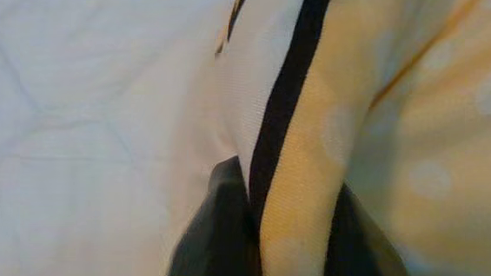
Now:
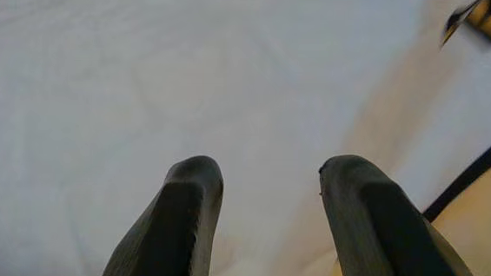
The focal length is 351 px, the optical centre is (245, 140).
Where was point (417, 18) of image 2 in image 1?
out of view
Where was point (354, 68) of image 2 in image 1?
[134, 67]
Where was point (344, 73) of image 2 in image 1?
[122, 77]
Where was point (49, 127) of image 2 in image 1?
out of view
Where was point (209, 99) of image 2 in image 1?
out of view
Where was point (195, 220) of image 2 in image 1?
on the gripper
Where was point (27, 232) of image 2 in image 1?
out of view
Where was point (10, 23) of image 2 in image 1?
out of view
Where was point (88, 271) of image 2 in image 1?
out of view
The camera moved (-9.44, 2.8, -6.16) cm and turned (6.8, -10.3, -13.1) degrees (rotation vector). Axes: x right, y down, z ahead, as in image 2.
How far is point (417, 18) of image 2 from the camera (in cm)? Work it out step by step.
Same point in image 1: out of view, so can't triangulate
Estimated depth ≈ 25.9 cm
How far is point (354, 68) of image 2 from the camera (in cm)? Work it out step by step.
Same point in image 1: (134, 67)
Lens distortion: small
Without the rotation = (134, 67) rotated by (-6.8, 10.3, 13.1) degrees = (215, 96)
Shift in x = 215 − 354 = -139 px
Pixels from centre = 215 − 245 = -30 px
Depth = (focal length × move right − pixels from centre × move ahead) / shift = (351 × (-9.44) − (-30) × (-6.16)) / (-139) = (-3313.44 − 184.8) / (-139) = -3498.24 / (-139) = 25.2 cm
